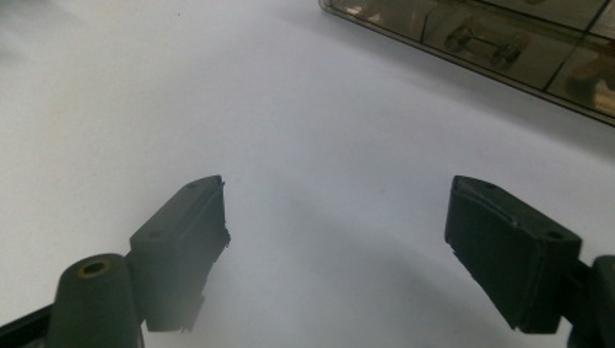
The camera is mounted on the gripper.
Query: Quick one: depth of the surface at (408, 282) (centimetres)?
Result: Maybe 12.2 centimetres.
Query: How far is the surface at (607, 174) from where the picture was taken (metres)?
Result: I'd estimate 0.136 metres.
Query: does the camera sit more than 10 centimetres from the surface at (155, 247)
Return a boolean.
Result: False
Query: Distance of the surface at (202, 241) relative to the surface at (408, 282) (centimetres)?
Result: Somewhere around 8.3 centimetres.
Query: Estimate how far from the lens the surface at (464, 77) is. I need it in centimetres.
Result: The camera is 17.6 centimetres from the surface at (464, 77).
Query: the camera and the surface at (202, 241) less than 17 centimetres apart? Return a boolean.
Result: True
